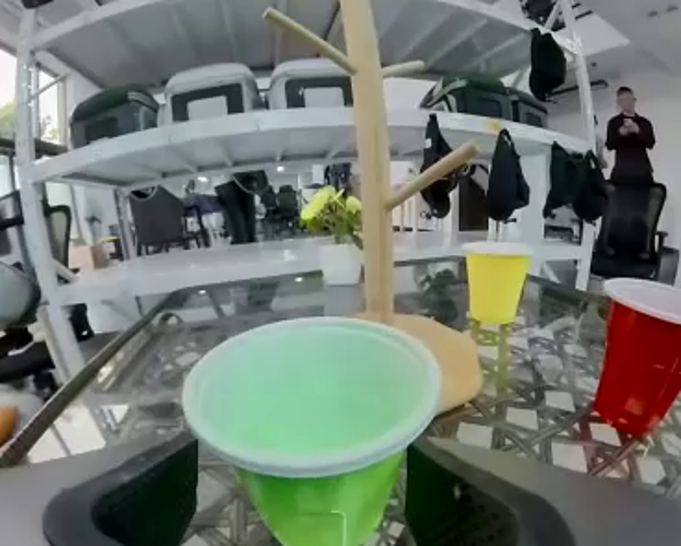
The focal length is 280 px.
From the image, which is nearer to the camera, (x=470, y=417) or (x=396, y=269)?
(x=470, y=417)

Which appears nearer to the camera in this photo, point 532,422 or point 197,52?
point 532,422

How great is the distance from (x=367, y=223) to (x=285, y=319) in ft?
0.687

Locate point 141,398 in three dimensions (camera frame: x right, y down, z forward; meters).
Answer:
(-0.167, 0.106, 0.185)

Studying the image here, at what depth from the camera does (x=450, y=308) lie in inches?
14.50

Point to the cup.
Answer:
[317,428]

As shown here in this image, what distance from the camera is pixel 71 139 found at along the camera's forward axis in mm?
626

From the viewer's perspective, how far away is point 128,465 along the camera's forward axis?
0.046 metres

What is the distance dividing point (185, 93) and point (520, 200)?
1038 mm

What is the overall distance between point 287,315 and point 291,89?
73.5cm

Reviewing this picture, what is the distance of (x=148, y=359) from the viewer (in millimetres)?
247

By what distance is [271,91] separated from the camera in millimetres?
778

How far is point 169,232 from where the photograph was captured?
5.919 feet

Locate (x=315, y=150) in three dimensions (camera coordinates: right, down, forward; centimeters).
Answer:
(-9.3, -50.7, 112.1)

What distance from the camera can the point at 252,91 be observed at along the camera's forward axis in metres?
0.762

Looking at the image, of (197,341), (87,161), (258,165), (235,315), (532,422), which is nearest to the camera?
(532,422)

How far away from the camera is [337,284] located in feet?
1.530

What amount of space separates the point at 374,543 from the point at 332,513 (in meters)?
0.056
